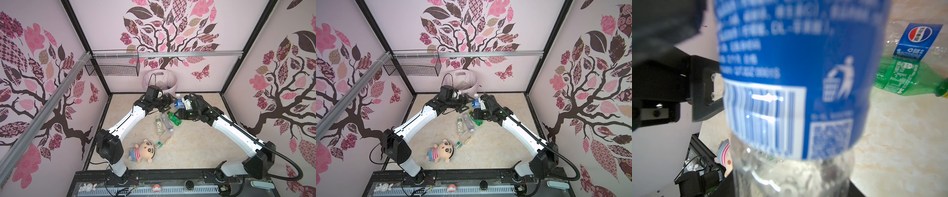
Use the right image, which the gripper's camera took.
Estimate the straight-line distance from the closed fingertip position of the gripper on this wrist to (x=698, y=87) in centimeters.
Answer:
11.4

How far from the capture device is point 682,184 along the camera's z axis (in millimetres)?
327

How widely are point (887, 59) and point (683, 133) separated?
2.859 ft

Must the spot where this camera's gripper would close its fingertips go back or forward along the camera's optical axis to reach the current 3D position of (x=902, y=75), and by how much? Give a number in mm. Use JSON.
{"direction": "forward", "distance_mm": 96}

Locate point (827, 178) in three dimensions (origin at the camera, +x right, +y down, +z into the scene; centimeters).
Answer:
(2.4, 4.4, 6.1)

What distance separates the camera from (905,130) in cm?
22.1

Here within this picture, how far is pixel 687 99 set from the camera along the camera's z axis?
125 mm

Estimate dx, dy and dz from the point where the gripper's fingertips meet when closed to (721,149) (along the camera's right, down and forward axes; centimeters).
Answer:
(-21.6, 12.8, 28.5)

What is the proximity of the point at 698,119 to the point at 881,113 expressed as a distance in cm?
32.9

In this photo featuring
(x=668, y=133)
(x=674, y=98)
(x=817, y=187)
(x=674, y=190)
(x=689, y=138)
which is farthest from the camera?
(x=689, y=138)

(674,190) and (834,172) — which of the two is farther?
(674,190)

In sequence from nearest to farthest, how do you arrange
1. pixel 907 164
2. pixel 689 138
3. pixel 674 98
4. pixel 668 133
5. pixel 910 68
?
pixel 674 98
pixel 910 68
pixel 907 164
pixel 668 133
pixel 689 138

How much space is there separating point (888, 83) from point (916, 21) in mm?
159

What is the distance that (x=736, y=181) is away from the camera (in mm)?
65

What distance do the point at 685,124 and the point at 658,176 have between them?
24.6 cm

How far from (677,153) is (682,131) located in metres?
0.110

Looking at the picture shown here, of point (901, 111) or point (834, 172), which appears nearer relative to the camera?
point (834, 172)

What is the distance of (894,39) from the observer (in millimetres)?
214

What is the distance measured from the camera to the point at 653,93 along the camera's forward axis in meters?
0.100

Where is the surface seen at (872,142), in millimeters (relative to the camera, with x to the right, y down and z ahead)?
(191, 101, 243)

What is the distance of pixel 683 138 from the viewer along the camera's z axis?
1.954ft

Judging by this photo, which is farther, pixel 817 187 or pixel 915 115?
pixel 915 115

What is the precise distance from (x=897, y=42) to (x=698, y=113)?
1.108ft

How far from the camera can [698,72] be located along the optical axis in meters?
0.124

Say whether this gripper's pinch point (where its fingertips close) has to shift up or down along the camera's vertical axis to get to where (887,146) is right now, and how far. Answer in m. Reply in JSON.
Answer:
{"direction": "down", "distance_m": 0.052}

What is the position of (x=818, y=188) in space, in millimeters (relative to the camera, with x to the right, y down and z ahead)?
(17, 47, 58)

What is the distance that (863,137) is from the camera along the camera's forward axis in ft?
0.823
